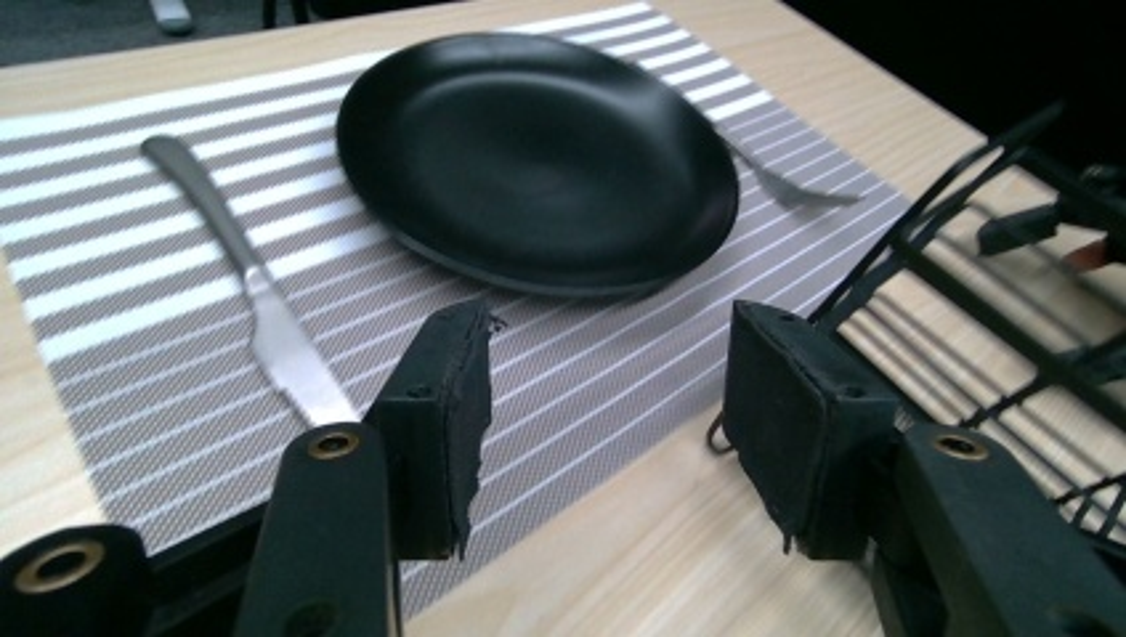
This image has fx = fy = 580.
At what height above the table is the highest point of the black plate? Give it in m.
Its top is 0.025 m up.
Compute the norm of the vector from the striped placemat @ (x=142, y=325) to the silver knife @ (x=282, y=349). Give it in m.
Looks like 0.055 m.
